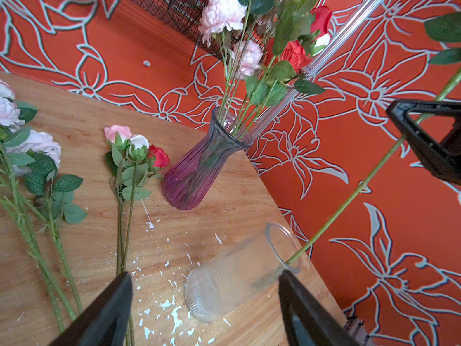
Q: Does the green flower stem at x=54, y=231 appear on the right-hand side relative to the gripper?
A: No.
Q: What lateral correction lines the TCP up with the purple vase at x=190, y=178?
A: Left 23 mm.
Q: How far should I advance the hand so its fingertips are level with the purple vase?
A: About 303 mm.
Q: Say the depth of the green flower stem at x=54, y=231.
A: About 277 mm.
